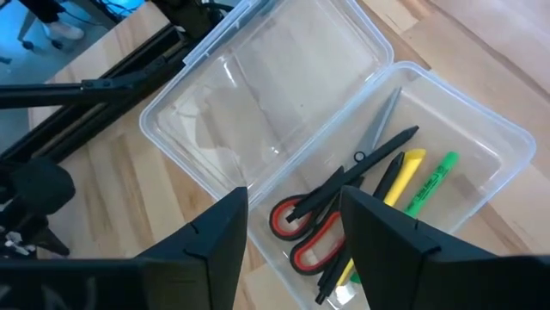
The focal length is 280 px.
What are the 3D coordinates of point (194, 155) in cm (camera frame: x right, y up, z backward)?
(-9.6, -0.1, -34.3)

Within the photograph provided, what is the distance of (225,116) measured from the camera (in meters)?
0.344

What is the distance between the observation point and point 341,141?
0.924 feet

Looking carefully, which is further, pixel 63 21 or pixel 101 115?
pixel 63 21

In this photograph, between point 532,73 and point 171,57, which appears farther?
point 171,57

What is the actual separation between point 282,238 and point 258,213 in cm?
3.9

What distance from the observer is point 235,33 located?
0.375 meters

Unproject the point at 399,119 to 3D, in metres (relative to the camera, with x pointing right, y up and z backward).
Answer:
(0.121, 0.034, -0.268)

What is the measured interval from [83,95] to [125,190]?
133 millimetres

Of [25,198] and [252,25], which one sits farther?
[252,25]

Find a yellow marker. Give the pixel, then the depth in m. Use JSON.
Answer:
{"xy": [400, 176], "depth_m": 0.242}

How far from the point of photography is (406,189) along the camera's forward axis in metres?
0.247

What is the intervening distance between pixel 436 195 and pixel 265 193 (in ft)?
0.513

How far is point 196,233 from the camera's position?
0.067 metres

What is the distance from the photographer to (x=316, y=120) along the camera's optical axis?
29.8 cm

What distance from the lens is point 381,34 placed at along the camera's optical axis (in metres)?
0.301

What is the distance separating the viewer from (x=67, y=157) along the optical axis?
43.1 cm

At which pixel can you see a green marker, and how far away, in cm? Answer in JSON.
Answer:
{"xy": [430, 180], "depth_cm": 23.6}

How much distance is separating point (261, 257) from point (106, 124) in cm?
31.0

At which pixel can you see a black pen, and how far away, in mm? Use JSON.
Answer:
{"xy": [369, 164], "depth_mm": 255}
